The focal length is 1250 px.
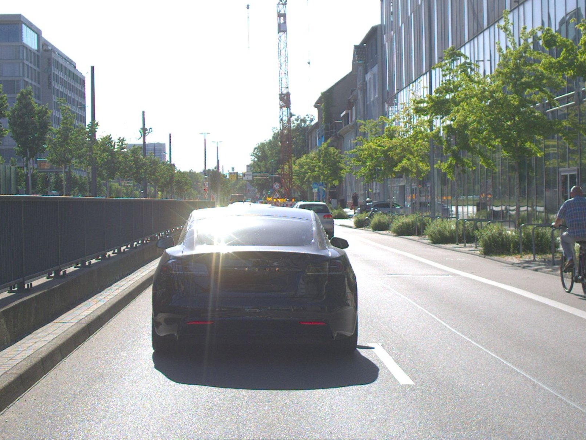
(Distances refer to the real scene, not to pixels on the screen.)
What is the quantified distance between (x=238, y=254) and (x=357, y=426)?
303 centimetres

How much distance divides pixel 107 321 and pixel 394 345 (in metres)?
3.43

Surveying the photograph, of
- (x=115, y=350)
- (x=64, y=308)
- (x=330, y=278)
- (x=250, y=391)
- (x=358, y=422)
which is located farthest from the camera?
(x=64, y=308)

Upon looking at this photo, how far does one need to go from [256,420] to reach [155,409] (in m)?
0.85

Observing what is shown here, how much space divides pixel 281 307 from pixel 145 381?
1368mm

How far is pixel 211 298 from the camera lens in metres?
10.8

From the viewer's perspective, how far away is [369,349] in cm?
1249

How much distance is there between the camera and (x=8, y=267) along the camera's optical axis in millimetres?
12006

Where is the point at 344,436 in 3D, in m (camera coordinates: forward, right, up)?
(8.06, 0.33, -1.37)

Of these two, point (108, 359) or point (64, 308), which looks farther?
point (64, 308)

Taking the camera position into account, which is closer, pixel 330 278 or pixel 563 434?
pixel 563 434

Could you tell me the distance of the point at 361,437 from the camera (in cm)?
793

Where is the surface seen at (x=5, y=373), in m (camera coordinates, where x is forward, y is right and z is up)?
(9.60, -2.20, -1.17)

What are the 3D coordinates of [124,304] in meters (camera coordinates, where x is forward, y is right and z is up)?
(16.18, -2.18, -1.08)

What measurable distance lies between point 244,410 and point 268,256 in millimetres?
2231

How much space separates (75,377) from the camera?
10.6 meters

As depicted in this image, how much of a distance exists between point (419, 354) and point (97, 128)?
207 feet

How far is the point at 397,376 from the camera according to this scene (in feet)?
35.3

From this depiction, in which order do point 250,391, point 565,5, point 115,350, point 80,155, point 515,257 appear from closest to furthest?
point 250,391
point 115,350
point 515,257
point 565,5
point 80,155

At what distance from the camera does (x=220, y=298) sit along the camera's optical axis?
35.4ft

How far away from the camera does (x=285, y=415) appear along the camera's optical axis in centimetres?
873

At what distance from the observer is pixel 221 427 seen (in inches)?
321

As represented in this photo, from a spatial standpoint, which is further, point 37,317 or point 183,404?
point 37,317
